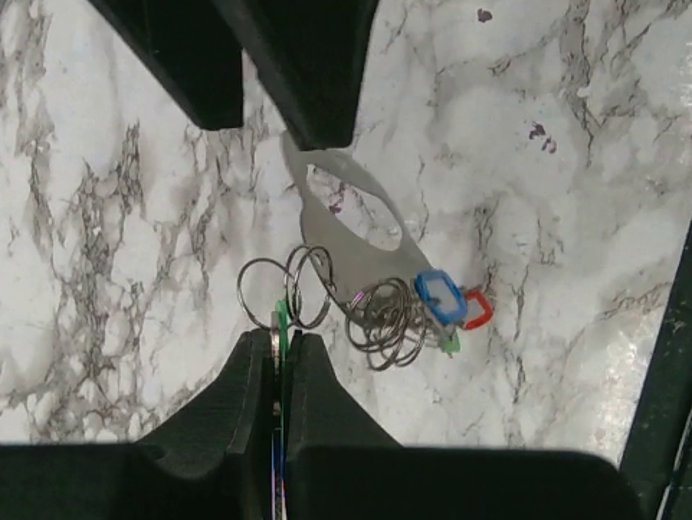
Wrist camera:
range the surface at 512,333 to the surface at 671,429 (inches):
4.2
the surface at 367,20 compared to the surface at 671,429, nearer:
surface at 367,20
depth of the surface at 76,429 (inches):
17.8
